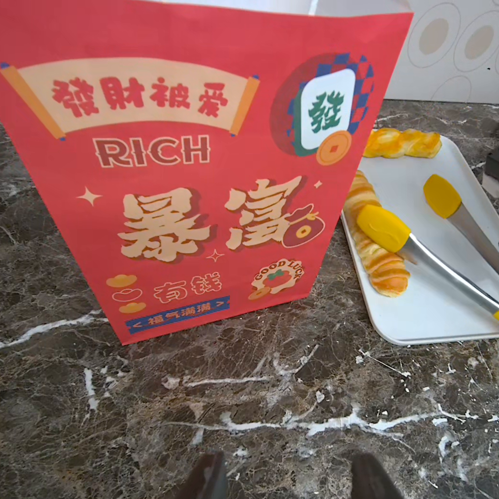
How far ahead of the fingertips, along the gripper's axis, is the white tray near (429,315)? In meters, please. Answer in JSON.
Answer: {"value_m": 0.285}
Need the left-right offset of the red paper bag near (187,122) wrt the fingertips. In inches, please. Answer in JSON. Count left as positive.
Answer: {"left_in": 2.1}
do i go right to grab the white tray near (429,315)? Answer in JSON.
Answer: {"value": true}
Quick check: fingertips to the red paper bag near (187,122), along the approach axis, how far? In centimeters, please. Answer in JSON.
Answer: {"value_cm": 12.4}
